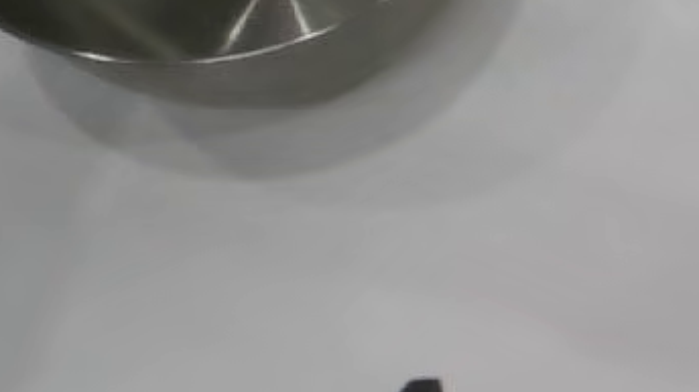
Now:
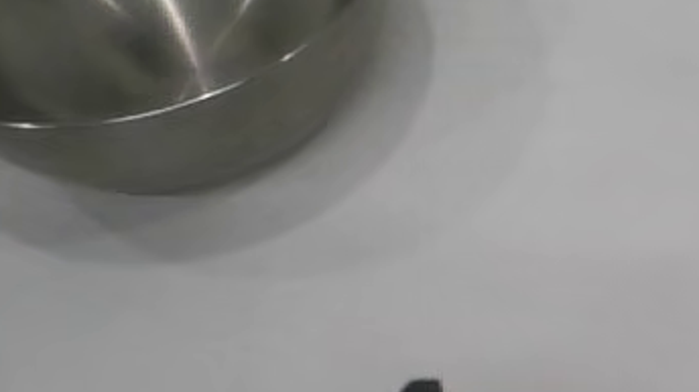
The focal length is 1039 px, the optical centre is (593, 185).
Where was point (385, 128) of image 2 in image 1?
[469, 53]
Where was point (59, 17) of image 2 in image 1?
out of view
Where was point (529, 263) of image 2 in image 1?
[608, 224]
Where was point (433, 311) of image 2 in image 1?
[506, 267]
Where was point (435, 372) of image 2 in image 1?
[504, 334]
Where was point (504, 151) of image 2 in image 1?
[592, 92]
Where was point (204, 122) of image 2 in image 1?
[285, 60]
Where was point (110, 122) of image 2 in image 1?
[189, 61]
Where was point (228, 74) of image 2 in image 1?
out of view
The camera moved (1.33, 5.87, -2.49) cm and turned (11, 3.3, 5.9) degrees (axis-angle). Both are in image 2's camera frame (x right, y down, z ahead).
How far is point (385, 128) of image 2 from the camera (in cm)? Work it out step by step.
Match in image 1: (469, 53)
Lens distortion: small
Without the rotation = (469, 53) rotated by (-11, -3.3, -5.9) degrees = (406, 269)
Shift in y = 269 - 128 = 141 px
Pixels from centre = 269 - 185 = 84 px
Depth = (focal length * move down - pixels from centre * move ahead) / shift = (1039 * 5.87 - 84 * (-2.49)) / 141 = (6098.93 - (-209.16)) / 141 = 6308.09 / 141 = 44.7 cm
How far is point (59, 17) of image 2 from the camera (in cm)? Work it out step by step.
Match in image 1: out of view, so can't triangulate
Depth ≈ 46.7 cm
